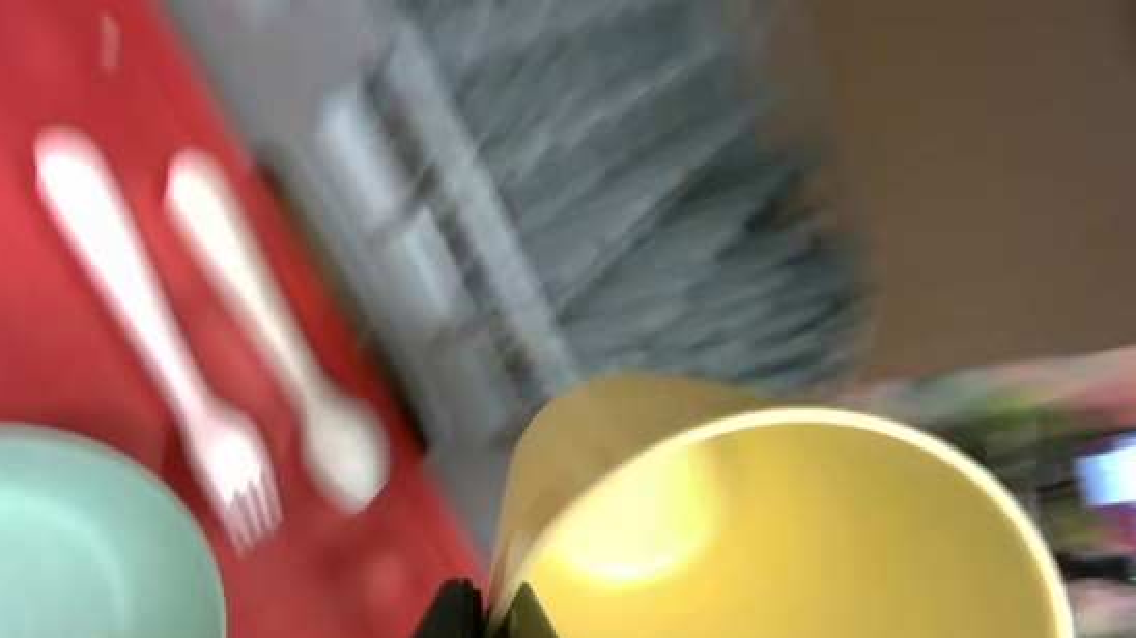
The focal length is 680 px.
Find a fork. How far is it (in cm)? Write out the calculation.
Location: (77, 183)
Edge pixels: (48, 131), (269, 532)
Size in the image = √((269 - 48)² + (532 - 131)²) = 458 px
True size ≈ 16.2 cm
Depth = focal length × true size / size in the image = 680 × 16.2 / 458 = 24.1 cm
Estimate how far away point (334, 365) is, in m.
0.289
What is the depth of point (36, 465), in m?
0.189
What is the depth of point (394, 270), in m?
0.269
